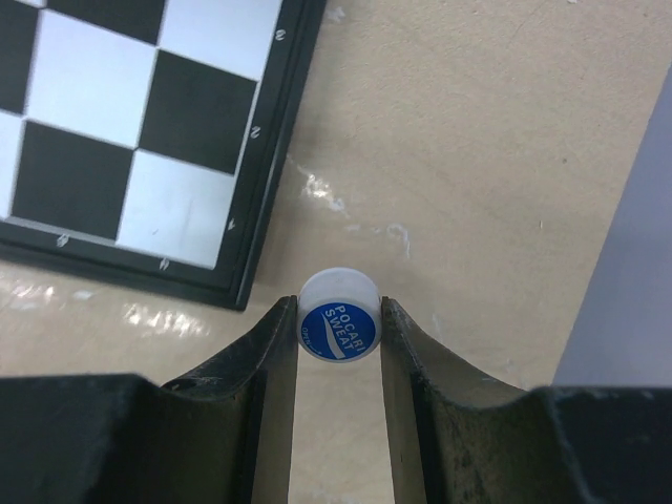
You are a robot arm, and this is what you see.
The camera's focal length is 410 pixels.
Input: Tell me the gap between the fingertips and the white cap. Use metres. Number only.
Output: 0.01
